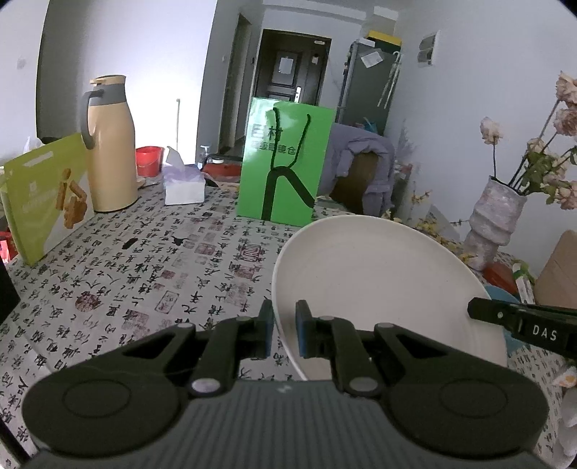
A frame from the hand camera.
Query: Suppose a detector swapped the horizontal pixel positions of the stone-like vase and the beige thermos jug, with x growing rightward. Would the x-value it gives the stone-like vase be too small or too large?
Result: too small
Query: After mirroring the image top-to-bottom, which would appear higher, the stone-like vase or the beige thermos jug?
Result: the stone-like vase
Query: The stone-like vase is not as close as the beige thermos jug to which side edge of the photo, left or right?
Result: left
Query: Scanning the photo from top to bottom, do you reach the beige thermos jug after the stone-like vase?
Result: no
